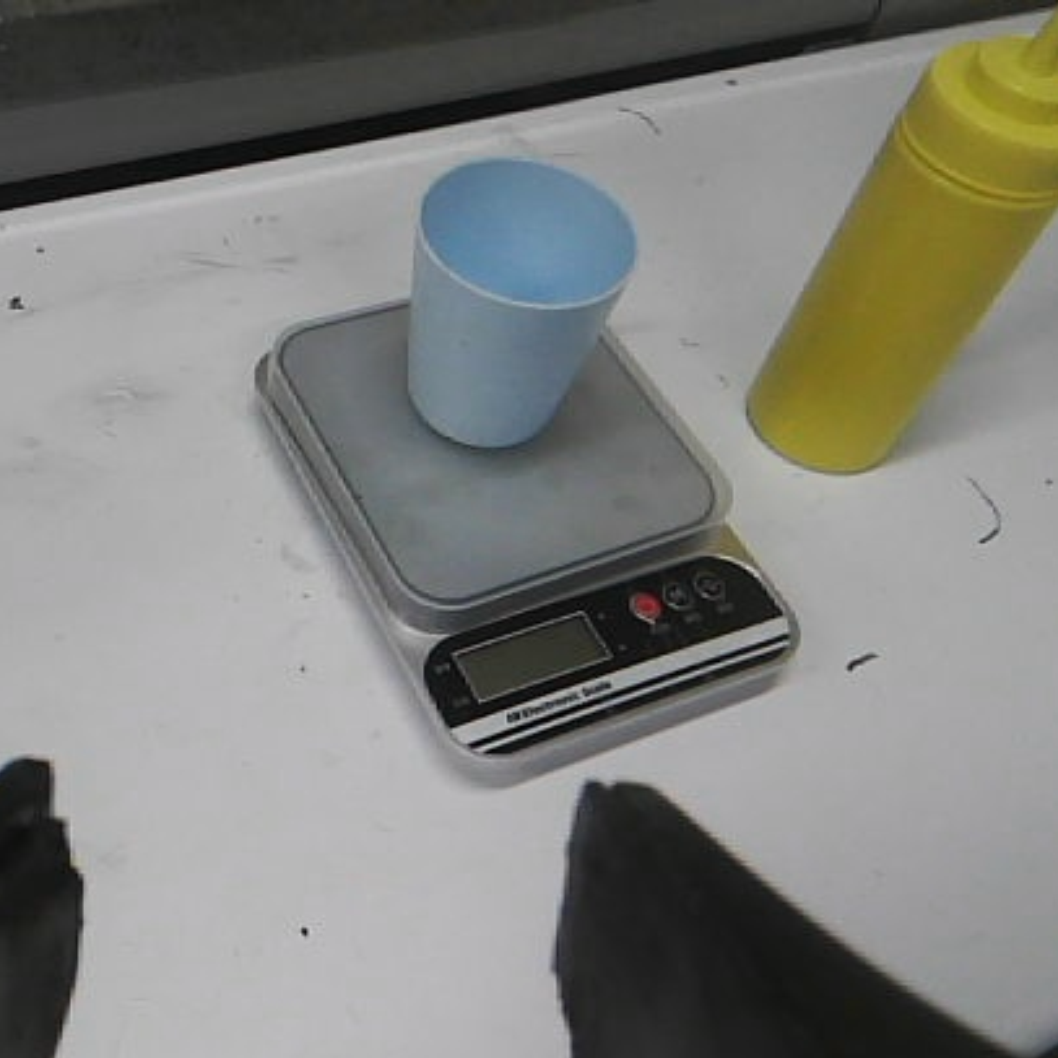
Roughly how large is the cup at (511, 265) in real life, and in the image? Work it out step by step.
Actual size ≈ 9.9 cm
Edge pixels: (434, 427), (558, 169)
Size in pixels = √((558 − 434)² + (427 − 169)²) = 286 px
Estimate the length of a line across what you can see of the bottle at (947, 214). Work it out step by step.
Actual size ≈ 6.3 cm
Edge pixels: (871, 167), (1021, 261)
Size in pixels = √((1021 − 871)² + (261 − 167)²) = 177 px
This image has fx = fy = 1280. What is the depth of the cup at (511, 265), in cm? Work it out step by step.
Depth = focal length × actual size / size in pixels = 1280 × 9.9 / 286 = 44.3 cm
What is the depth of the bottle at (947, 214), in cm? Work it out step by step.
Depth = focal length × actual size / size in pixels = 1280 × 6.3 / 177 = 45.6 cm
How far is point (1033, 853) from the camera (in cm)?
44.9
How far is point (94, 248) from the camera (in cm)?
57.3
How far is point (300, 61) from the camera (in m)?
0.58
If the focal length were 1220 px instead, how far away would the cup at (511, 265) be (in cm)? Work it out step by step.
Depth = focal length × actual size / size in pixels = 1220 × 9.9 / 286 = 42.2 cm
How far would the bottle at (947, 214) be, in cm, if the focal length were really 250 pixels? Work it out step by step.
Depth = focal length × actual size / size in pixels = 250 × 6.3 / 177 = 8.9 cm
